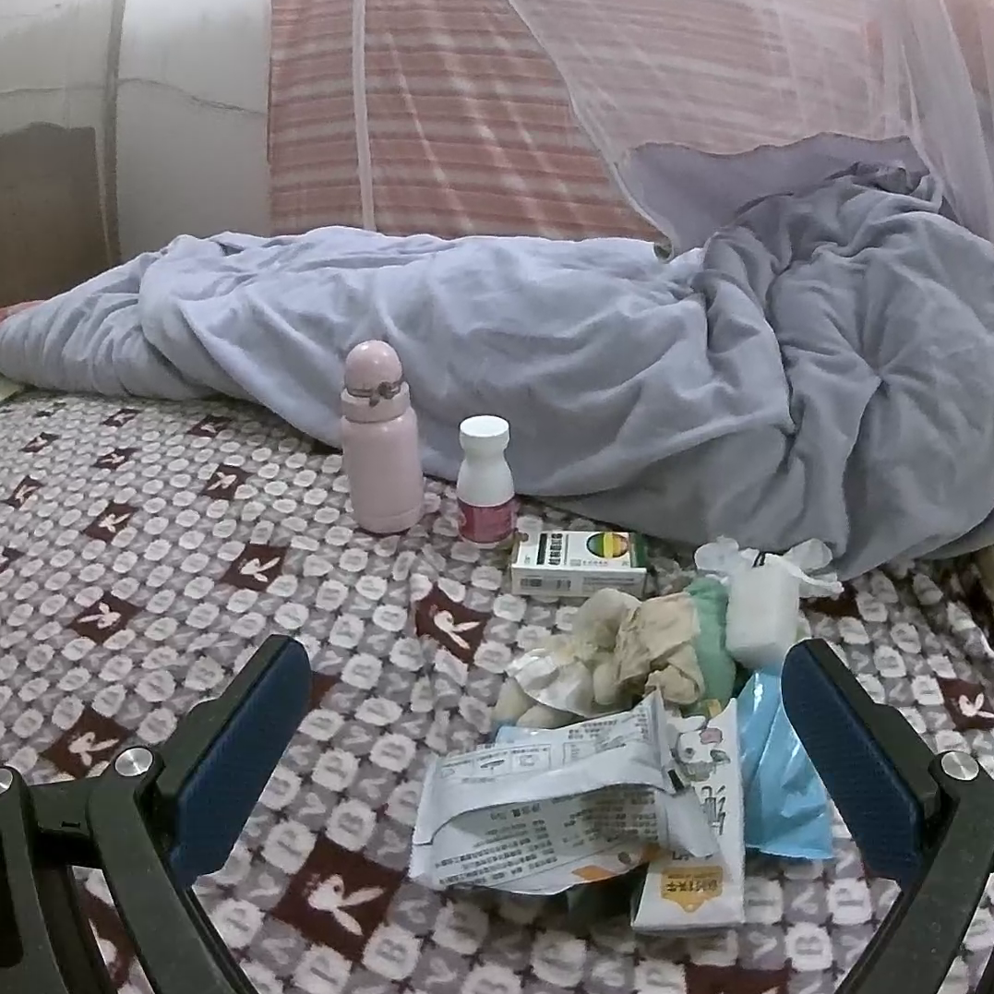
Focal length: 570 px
Question: The crumpled white wrapper at (555, 820) and the bunched lavender quilt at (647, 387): distance (centimeters)?
Answer: 32.2

Question: Estimate the camera's range to the white pill bottle. [centimeters]
Answer: 45.9

Question: What is the distance between the pink flask at (379, 442) and the white pill bottle at (485, 484), measured point to point (centimeters)?
Answer: 9.4

